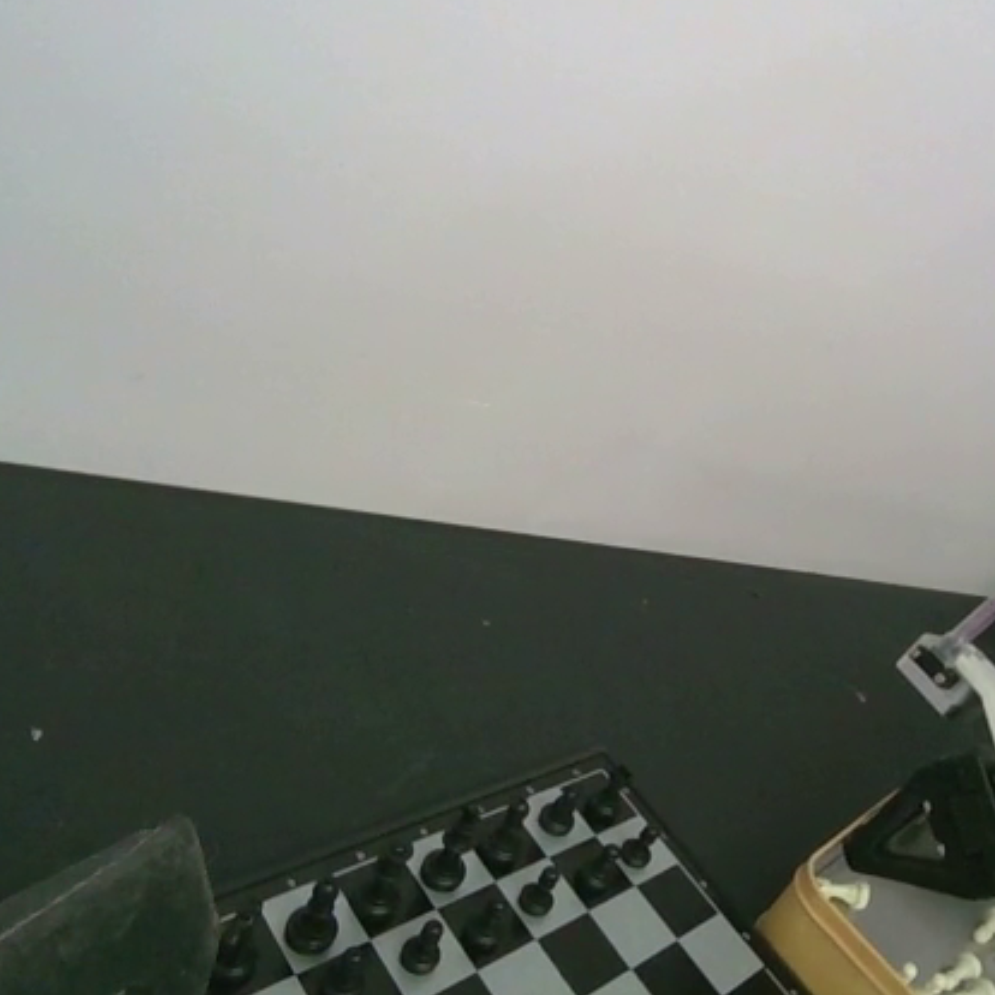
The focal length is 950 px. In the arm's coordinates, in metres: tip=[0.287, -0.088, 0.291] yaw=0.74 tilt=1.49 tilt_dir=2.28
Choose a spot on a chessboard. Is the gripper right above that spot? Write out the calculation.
Chessboard: pixel (517, 964)
Going straight down, the gripper lands: below the image
Gap right in the image ~ 0.053 m
Gap up in the image ~ 0.183 m
Image right, in the arm's axes = (cos(yaw), sin(yaw)) = (cos(0.74), sin(0.74)) = (0.738, 0.674)
Image up, in the arm's axes = (-sin(yaw), cos(yaw)) = (-0.674, 0.738)
Move = gap right * image right + gap up * image up = 0.053 * (0.738, 0.674) + 0.183 * (-0.674, 0.738) = (-0.084, 0.171) m
Target = tip + move = (0.287, -0.088) + (-0.084, 0.171) = (0.203, 0.083) m
Length of the move = sqrt((-0.084)**2 + 0.171**2) = 0.191 m
Lined up (within 0.02 m)? 0.191 >= 0.02, so no
